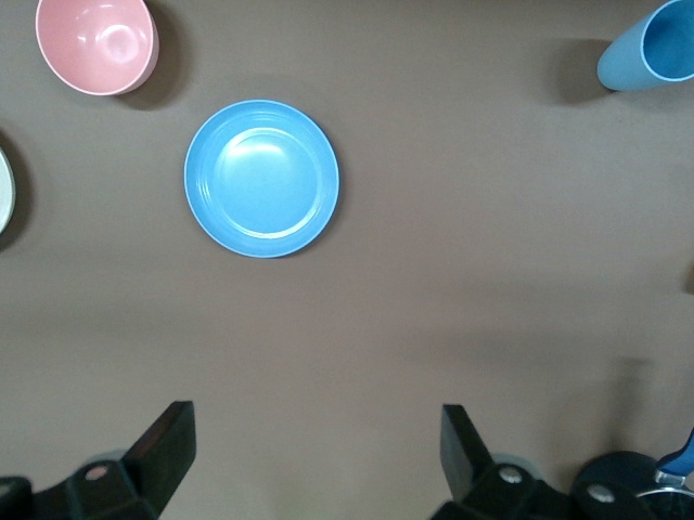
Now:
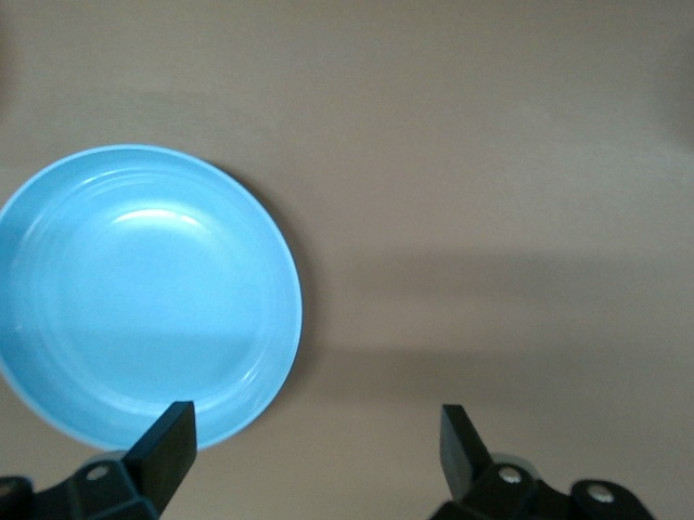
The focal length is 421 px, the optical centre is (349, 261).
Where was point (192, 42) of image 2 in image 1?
[287, 50]
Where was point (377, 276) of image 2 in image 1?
[377, 170]
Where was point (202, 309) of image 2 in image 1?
[287, 186]
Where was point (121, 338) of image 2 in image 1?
[246, 201]
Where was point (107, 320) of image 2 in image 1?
[239, 191]
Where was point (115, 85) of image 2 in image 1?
[248, 71]
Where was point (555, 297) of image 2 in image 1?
[470, 183]
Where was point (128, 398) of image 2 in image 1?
[248, 233]
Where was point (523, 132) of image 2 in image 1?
[452, 96]
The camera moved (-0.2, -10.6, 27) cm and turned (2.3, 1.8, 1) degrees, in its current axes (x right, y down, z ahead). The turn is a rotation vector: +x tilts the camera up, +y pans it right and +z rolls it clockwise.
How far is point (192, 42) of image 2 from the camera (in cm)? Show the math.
Match in image 1: (287, 50)
Lens distortion: small
With the camera's turn undone = (287, 50) rotated by (-2.3, -1.8, -1) degrees = (271, 71)
Disparity in x = 271 - 192 = 79 px
Pixels from centre = 271 - 349 = -78 px
Depth = (focal length * move right - pixels from centre * move ahead) / disparity = (421 * (-0.2) - (-78) * 27) / 79 = (-84.2 - (-2106)) / 79 = 2021.8 / 79 = 25.6 cm
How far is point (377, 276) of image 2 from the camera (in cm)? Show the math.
Match in image 1: (377, 170)
Lens distortion: small
With the camera's turn undone = (377, 170) rotated by (-2.3, -1.8, -1) degrees = (362, 187)
Disparity in y = 187 - 276 = -89 px
Pixels from centre = 187 - 261 = -74 px
Depth = (focal length * move down - pixels from centre * move ahead) / disparity = (421 * (-10.6) - (-74) * 27) / (-89) = (-4462.6 - (-1998)) / (-89) = -2464.6 / (-89) = 27.7 cm
